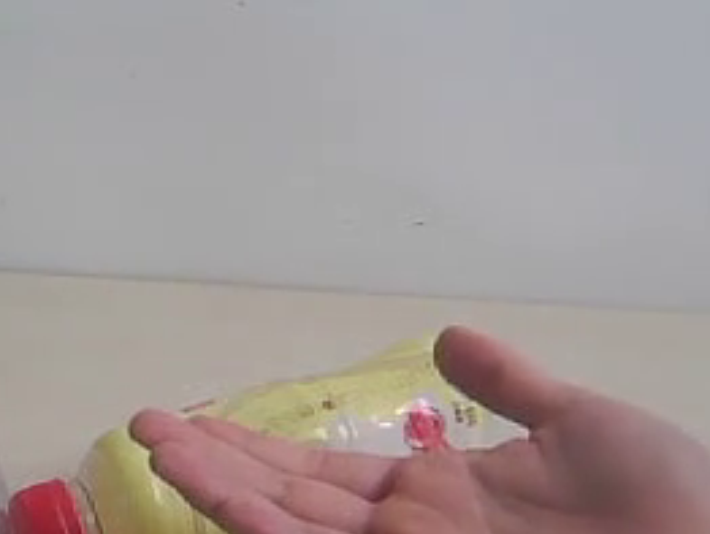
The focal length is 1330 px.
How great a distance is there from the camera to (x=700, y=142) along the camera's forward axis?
67.3 cm

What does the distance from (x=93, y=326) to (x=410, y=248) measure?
0.178 metres

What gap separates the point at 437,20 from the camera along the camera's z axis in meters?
0.669

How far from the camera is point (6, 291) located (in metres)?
0.768

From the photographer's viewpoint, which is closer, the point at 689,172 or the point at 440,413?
the point at 440,413

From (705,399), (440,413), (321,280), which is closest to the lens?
(440,413)

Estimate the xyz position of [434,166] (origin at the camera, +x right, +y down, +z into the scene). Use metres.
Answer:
(0.041, -0.052, 0.706)

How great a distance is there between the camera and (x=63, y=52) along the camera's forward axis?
2.351ft

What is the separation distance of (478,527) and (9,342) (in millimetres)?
400

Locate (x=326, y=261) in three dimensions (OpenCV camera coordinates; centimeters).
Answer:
(-1.6, -0.3, 74.4)

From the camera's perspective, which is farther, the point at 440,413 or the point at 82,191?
the point at 82,191

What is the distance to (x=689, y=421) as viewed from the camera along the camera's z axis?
61.9 cm

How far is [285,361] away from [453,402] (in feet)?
0.493

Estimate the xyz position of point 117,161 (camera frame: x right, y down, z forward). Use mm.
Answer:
(-133, -60, 741)

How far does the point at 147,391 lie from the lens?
0.658 m

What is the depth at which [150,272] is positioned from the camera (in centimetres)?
77.0

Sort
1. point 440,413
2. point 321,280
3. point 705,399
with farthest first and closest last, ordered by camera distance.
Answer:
point 321,280 > point 705,399 > point 440,413

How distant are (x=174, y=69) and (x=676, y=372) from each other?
29.6 cm

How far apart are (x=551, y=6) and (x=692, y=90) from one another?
0.078 metres

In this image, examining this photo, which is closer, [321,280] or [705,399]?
[705,399]

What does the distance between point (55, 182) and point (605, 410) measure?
45.2 centimetres

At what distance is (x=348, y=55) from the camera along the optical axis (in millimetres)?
687

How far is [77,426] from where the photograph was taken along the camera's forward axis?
629 mm
